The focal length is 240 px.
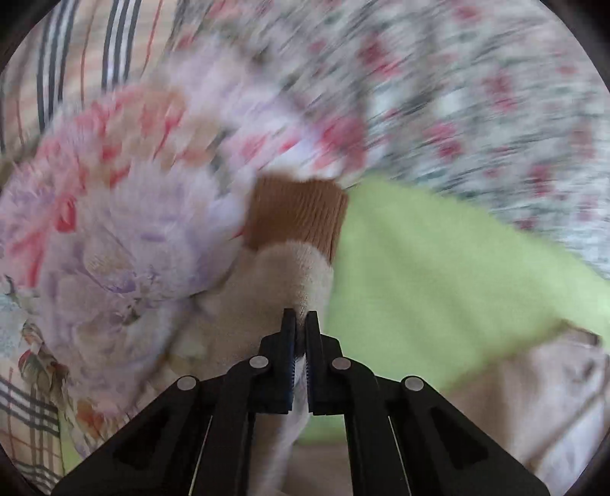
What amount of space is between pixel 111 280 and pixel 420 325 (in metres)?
0.284

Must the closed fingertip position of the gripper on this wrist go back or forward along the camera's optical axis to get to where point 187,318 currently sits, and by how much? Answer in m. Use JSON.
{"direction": "forward", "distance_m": 0.061}

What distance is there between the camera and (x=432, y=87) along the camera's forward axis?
199 millimetres

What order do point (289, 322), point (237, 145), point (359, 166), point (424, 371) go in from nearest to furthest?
1. point (289, 322)
2. point (424, 371)
3. point (237, 145)
4. point (359, 166)

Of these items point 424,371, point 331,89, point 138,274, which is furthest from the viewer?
point 331,89

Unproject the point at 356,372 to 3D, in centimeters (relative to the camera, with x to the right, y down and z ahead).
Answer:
(1.9, 4.0, 7.3)

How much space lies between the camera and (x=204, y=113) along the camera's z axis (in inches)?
7.48

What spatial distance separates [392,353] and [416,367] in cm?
3.0

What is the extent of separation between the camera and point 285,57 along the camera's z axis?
23.9 centimetres

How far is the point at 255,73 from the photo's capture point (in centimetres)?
25.1

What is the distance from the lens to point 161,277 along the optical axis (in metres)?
0.171

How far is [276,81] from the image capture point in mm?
268

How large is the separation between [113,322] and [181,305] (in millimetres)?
69

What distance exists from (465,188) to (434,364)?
0.241 m

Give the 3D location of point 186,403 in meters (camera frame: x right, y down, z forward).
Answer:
(-0.036, 0.046, 0.057)

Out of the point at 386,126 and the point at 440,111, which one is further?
the point at 386,126

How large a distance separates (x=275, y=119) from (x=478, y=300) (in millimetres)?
327

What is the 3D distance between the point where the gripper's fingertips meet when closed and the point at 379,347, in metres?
0.113

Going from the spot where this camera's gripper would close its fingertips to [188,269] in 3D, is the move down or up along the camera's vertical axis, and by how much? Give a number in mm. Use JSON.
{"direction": "up", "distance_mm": 23}

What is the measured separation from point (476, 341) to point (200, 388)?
0.264 meters

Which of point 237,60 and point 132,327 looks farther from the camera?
point 237,60

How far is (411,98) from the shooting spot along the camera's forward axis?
0.222 meters

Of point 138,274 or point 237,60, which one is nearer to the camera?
point 138,274

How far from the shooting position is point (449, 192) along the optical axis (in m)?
0.282

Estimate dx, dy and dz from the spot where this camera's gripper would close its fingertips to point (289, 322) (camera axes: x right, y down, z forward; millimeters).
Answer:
(-5, -3, -22)

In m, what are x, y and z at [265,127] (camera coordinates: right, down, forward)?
(-0.040, -0.145, 0.235)

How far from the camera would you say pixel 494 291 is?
0.220 m
